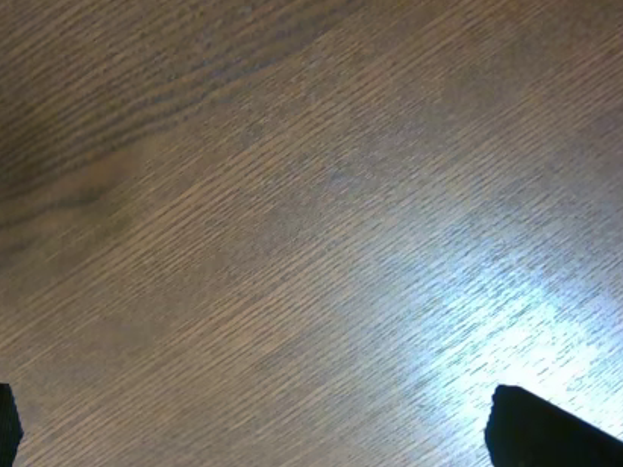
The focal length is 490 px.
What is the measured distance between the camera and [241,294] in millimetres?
211

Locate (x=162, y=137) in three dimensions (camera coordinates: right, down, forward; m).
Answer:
(-0.062, -0.040, 0.198)

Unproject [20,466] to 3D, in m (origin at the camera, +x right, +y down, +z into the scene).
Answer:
(-0.126, 0.102, 0.199)

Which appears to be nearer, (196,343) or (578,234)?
(196,343)

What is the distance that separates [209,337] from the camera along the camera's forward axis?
21.0 cm

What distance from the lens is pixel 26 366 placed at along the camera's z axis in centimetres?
19.5

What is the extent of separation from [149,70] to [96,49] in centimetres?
2.3

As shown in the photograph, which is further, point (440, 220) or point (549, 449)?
point (440, 220)

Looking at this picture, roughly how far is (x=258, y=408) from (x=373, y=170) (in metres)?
0.116

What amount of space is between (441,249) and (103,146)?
0.153 meters

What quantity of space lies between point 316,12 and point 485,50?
0.249 ft

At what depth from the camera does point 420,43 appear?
0.711ft

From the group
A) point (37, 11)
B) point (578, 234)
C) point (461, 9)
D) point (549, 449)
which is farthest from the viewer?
point (578, 234)

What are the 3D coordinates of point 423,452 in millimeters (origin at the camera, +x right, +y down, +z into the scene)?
(51, 101, 235)

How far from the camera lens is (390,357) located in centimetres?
22.7

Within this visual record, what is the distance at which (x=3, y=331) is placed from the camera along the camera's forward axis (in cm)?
19.2

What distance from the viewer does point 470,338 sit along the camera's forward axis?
0.234 metres

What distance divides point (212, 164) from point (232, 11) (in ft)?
0.209

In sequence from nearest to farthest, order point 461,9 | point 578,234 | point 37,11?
point 37,11, point 461,9, point 578,234

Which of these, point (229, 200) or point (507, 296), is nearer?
point (229, 200)

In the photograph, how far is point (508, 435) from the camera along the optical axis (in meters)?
0.093

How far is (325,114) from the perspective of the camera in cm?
21.1

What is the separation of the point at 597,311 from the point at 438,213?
0.090m
